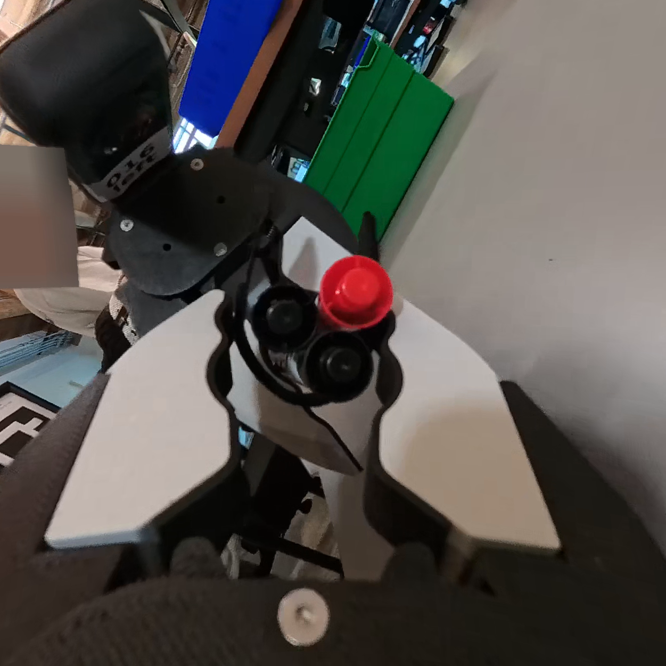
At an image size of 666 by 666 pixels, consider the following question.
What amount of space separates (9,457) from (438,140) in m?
0.882

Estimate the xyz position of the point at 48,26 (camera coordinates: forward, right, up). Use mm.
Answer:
(100, -71, 76)

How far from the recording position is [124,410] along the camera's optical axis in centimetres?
8.2

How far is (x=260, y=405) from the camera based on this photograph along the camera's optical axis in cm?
17.0

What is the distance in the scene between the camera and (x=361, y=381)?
0.110m

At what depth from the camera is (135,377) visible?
0.090 metres

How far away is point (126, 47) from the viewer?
0.106m

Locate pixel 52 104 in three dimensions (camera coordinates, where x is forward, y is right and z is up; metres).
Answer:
(0.101, -0.070, 0.058)

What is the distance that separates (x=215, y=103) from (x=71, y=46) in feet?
2.558

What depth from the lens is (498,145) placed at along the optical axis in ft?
0.914

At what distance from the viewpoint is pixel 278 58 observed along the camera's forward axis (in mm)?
750

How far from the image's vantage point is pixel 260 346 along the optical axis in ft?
0.549

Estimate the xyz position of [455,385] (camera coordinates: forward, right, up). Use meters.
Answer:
(0.094, 0.026, -0.011)

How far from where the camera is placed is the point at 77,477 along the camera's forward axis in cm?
6.9

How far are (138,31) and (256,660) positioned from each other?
0.447ft
